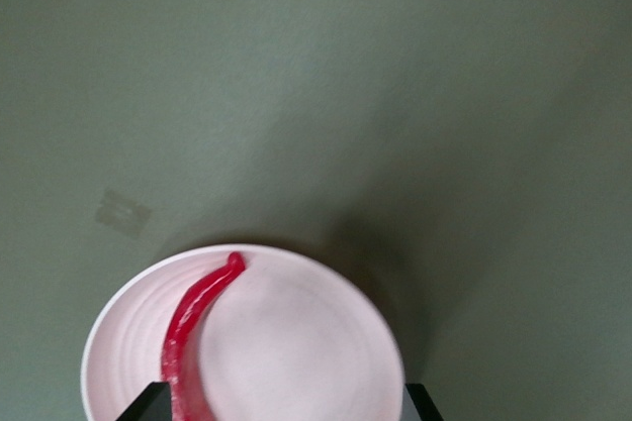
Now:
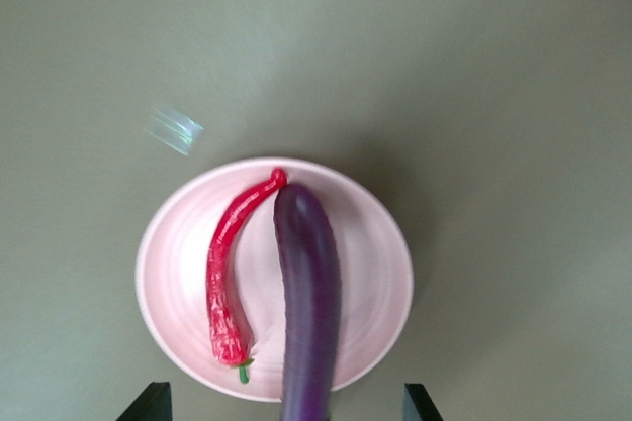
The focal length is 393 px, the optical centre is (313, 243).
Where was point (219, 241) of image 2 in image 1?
[173, 341]
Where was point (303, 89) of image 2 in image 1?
[264, 164]
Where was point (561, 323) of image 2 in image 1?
[593, 414]
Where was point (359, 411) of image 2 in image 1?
out of view
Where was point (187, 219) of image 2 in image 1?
[138, 315]
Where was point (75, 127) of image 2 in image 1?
[14, 217]
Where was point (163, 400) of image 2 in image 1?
on the gripper
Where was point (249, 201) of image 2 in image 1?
[203, 293]
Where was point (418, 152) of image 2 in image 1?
[400, 227]
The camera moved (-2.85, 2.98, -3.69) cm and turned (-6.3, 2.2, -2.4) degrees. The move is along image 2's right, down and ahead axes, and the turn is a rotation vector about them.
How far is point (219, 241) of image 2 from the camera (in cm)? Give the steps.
In image 1: (173, 341)
Lens distortion: small
Corrected for the turn = (173, 341) rotated by (6.3, -2.2, 2.4) degrees = (156, 291)
Parallax in x = 156 - 219 = -63 px
Pixels from centre = 156 - 313 = -157 px
Depth = (focal length * move right - pixels from centre * move ahead) / parallax = (393 * (-2.85) - (-157) * (-3.69)) / (-63) = (-1120.05 - 579.33) / (-63) = -1699.38 / (-63) = 27.0 cm
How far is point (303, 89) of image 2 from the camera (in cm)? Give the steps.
In image 1: (264, 164)
Lens distortion: small
Corrected for the turn = (264, 164) rotated by (6.3, -2.2, 2.4) degrees = (251, 115)
Parallax in x = 251 - 303 = -52 px
Pixels from centre = 251 - 313 = -62 px
Depth = (focal length * move right - pixels from centre * move ahead) / parallax = (393 * (-2.85) - (-62) * (-3.69)) / (-52) = (-1120.05 - 228.78) / (-52) = -1348.83 / (-52) = 25.9 cm
